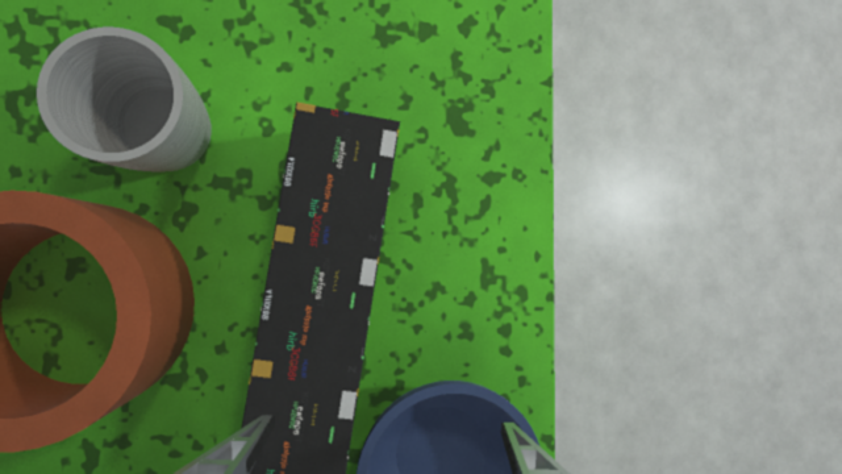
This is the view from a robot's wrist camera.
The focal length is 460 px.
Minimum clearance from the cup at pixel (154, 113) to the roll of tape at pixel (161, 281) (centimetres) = 1.9
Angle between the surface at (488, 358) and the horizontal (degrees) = 0
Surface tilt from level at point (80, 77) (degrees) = 87
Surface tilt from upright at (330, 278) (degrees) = 90
